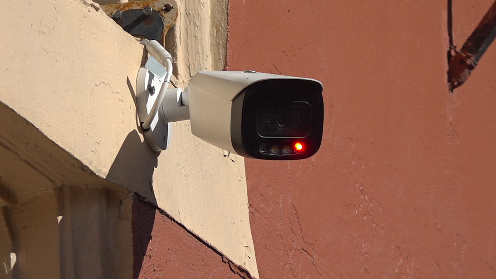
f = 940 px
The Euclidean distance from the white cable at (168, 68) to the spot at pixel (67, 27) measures 12.9 centimeters.
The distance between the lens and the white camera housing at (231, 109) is 80.7 centimeters.
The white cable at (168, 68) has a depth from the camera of 91.8 centimeters.
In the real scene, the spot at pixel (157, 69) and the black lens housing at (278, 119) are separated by 16.3 centimeters, point to point.
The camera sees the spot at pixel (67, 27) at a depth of 82.1 centimeters.
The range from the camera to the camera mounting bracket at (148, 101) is 91.5 centimeters.
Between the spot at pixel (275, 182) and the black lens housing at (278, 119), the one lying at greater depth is the spot at pixel (275, 182).
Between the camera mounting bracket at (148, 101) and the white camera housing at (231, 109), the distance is 13.7 centimeters.
